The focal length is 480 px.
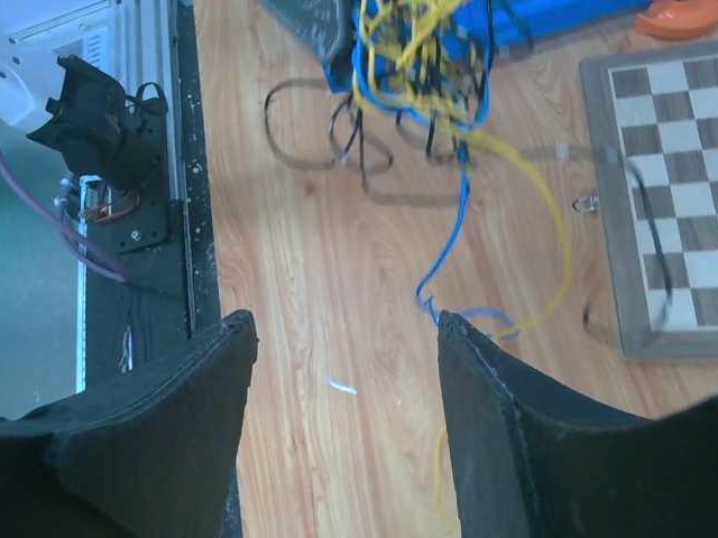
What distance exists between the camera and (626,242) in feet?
1.312

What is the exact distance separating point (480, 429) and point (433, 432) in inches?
13.62

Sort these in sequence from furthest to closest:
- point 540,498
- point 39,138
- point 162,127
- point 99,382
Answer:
point 162,127
point 99,382
point 39,138
point 540,498

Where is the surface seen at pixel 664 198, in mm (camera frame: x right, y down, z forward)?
(259, -60, 403)

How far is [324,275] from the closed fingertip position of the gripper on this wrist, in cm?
33.2

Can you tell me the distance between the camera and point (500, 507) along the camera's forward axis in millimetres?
75

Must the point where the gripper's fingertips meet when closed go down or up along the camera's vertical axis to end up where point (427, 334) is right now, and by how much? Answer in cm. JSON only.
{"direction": "down", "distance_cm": 4.2}

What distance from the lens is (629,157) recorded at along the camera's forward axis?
16.59 inches

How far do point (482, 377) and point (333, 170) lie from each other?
0.446m

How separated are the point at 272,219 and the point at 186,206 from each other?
0.112 metres

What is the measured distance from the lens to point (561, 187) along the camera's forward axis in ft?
1.484

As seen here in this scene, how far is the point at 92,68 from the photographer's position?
1.479ft

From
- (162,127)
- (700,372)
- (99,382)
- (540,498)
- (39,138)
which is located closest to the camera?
(540,498)

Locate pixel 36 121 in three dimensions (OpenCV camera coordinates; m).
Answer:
(-0.282, -0.129, 0.418)

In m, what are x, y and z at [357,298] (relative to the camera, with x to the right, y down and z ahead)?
(-0.001, 0.028, 0.465)

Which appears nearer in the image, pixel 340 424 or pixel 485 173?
pixel 340 424

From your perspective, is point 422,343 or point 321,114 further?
point 321,114

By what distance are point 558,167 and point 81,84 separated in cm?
45.3

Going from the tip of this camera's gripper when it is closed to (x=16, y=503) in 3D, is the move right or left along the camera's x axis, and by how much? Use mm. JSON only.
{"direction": "left", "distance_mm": 33}

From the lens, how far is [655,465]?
0.040 meters

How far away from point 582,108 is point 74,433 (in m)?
0.518

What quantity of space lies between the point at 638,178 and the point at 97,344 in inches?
21.70

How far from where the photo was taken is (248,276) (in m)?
0.500

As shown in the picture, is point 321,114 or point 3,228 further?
point 3,228

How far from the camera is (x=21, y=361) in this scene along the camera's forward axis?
0.524 metres

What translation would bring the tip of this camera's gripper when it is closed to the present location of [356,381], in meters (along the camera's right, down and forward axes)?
(0.003, 0.086, 0.291)

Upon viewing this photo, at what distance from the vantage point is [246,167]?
1.782ft
